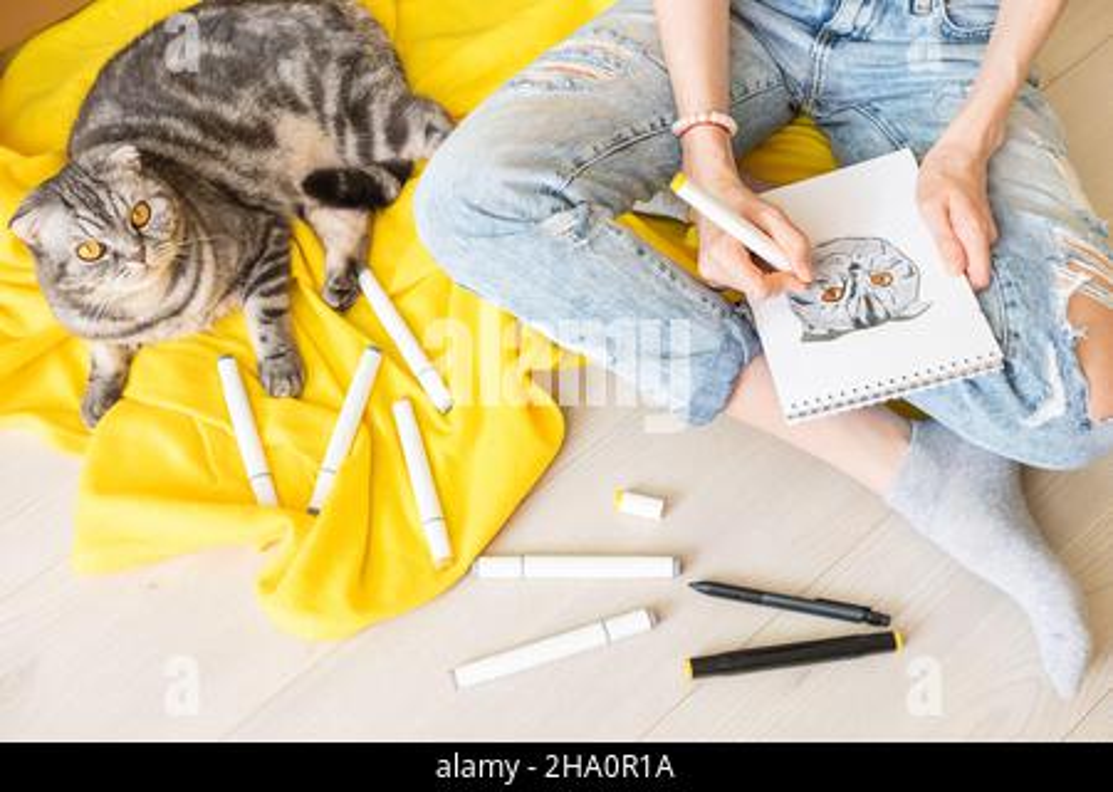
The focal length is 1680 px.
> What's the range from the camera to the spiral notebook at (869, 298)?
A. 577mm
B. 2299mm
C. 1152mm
C. 1152mm
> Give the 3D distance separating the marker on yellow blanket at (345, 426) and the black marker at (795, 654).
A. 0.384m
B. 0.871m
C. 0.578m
A. 0.384m
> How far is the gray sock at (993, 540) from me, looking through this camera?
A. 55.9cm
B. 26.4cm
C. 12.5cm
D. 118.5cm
D. 118.5cm
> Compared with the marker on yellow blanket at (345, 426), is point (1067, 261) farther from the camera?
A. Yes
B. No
B. No
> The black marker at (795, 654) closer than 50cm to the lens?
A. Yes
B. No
B. No
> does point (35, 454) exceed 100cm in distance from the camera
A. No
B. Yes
B. Yes
